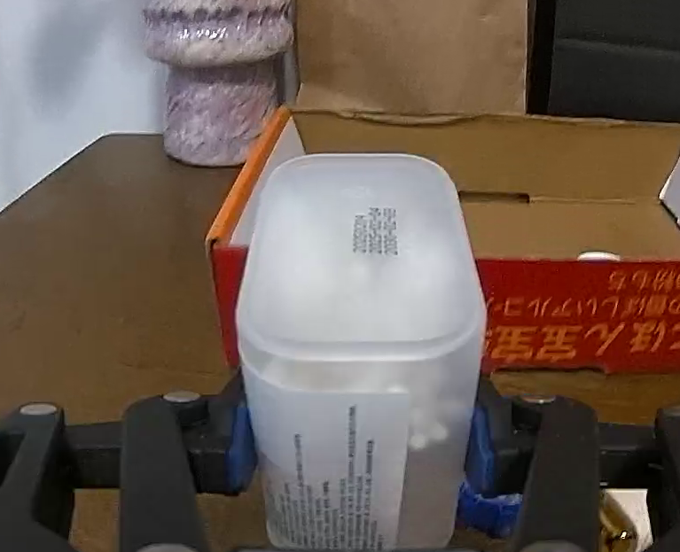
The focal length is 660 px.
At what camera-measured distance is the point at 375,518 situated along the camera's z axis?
0.392 feet

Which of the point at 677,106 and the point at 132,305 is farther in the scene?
the point at 677,106

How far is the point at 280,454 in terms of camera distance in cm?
11.2

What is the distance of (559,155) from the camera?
0.486 m

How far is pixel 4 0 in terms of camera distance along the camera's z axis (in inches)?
25.03

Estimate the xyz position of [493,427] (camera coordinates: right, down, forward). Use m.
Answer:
(0.026, 0.026, 0.108)

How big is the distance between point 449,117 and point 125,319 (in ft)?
0.900

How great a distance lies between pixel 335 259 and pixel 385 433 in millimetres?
30

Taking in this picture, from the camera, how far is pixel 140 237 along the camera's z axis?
1.493 ft

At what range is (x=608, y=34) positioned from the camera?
1.518 feet

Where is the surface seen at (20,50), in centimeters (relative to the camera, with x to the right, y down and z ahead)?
(-36.9, -24.8, 66.4)

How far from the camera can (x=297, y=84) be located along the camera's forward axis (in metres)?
0.607

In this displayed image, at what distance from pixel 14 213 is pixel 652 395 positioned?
0.472 m

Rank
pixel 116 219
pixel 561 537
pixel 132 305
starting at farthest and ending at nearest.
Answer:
1. pixel 116 219
2. pixel 132 305
3. pixel 561 537

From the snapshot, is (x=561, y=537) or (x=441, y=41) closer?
(x=561, y=537)

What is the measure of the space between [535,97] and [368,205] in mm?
458

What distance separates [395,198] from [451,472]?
5.2 cm

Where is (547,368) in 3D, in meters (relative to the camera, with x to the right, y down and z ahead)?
(0.105, 0.048, 0.323)

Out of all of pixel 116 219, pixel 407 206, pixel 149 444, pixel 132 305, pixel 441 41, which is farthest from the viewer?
pixel 441 41

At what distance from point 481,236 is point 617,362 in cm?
16.7

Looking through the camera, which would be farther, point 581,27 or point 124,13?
point 124,13

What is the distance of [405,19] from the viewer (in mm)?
525

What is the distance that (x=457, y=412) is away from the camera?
10.9 cm
